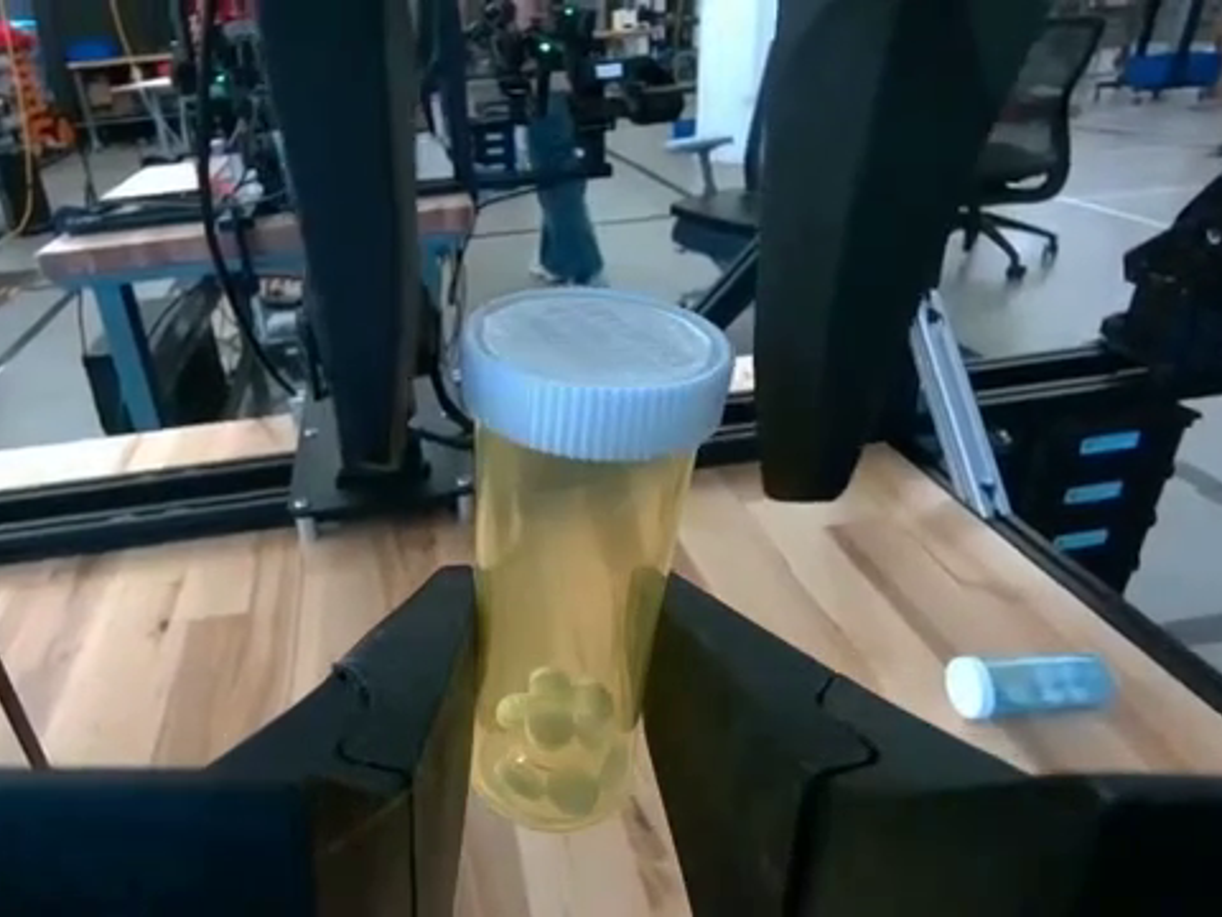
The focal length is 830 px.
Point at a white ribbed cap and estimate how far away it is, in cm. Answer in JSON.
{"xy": [594, 365], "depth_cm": 7.7}
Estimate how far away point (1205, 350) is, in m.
0.592
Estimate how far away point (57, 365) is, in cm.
326.7
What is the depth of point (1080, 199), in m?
4.199
